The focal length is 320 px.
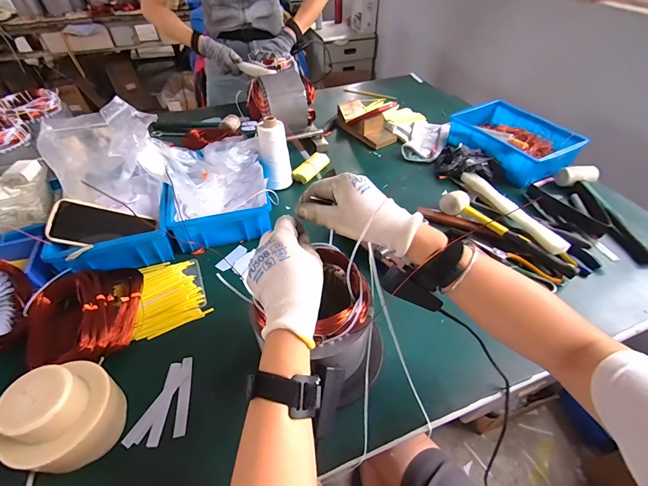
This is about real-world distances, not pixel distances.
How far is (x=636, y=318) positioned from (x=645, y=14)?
130.4cm

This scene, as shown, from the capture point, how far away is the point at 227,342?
1.708ft

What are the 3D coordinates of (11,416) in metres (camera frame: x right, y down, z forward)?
(-0.327, 0.182, 0.333)

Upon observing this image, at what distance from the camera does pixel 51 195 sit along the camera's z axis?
698mm

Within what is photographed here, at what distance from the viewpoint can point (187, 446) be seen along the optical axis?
1.418 feet

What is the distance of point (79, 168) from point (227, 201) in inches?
11.96

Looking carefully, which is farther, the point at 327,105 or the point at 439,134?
the point at 327,105

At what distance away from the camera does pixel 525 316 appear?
0.324m

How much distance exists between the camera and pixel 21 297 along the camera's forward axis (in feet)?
1.758

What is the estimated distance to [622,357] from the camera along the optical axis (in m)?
0.283

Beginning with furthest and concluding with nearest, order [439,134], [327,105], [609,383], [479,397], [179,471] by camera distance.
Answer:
[327,105]
[439,134]
[479,397]
[179,471]
[609,383]

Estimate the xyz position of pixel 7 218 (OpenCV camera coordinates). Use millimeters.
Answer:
(-615, -48, 620)

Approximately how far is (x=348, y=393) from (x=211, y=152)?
1.898 ft

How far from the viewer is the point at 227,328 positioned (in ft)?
1.767

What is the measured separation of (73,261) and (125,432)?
1.036ft

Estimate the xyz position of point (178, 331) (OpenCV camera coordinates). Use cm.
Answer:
(-24.8, 15.0, 54.1)

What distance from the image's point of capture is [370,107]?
116.7 cm

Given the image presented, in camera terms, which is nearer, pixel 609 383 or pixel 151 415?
pixel 609 383

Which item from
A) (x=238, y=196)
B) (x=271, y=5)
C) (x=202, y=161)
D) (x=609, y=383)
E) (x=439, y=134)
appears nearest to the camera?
(x=609, y=383)

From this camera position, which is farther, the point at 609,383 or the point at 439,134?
the point at 439,134

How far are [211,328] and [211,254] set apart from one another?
17.7cm

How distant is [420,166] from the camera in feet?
2.870

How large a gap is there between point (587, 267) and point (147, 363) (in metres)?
0.824
